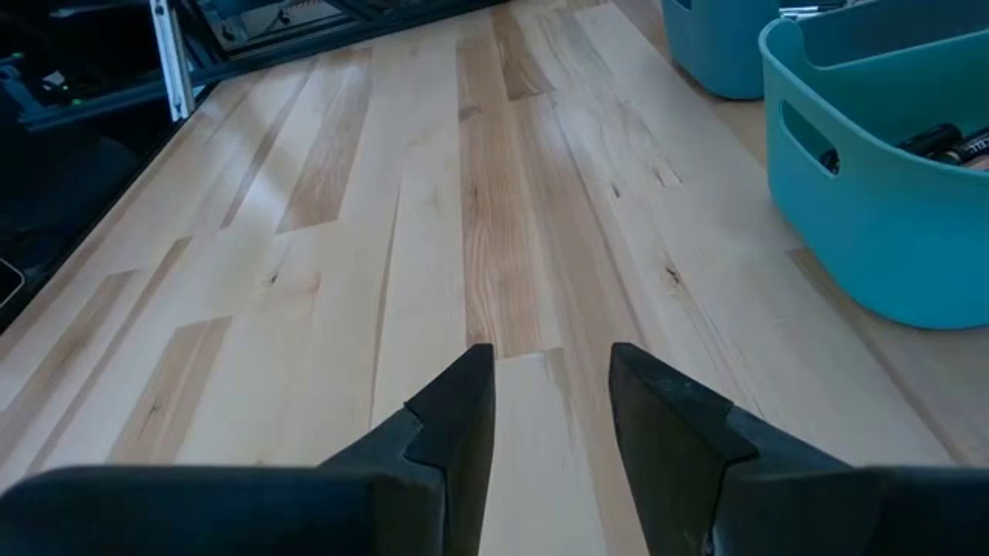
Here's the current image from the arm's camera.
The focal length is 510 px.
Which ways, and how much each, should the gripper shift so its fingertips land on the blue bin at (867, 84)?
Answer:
16.8 cm right, 6.1 cm up and 16.8 cm forward to reach the blue bin at (867, 84).
